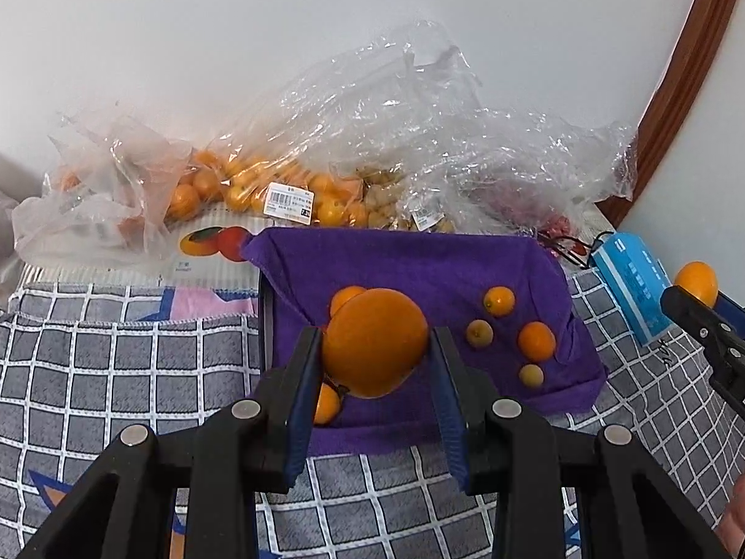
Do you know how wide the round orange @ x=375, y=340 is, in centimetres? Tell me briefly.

The span of the round orange @ x=375, y=340 from edge to edge is 2.9cm.

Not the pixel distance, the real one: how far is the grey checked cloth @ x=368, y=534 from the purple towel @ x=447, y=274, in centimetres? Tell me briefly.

The grey checked cloth @ x=368, y=534 and the purple towel @ x=447, y=274 sit about 28.1cm from each other.

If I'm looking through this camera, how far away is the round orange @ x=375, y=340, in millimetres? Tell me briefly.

In this image, the depth of the round orange @ x=375, y=340 is roughly 107mm.

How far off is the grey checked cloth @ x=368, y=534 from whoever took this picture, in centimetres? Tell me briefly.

The depth of the grey checked cloth @ x=368, y=534 is 21.8cm.

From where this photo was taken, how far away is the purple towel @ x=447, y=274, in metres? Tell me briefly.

The purple towel @ x=447, y=274 lies at roughly 0.417m from the camera.

